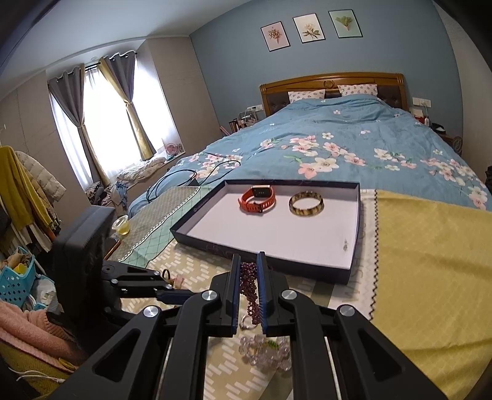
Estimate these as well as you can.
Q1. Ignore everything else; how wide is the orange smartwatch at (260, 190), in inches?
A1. 2.8 in

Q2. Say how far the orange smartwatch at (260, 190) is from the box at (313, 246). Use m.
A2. 0.173 m

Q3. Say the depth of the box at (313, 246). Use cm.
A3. 24.8 cm

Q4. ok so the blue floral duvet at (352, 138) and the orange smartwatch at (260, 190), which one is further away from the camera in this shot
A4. the blue floral duvet

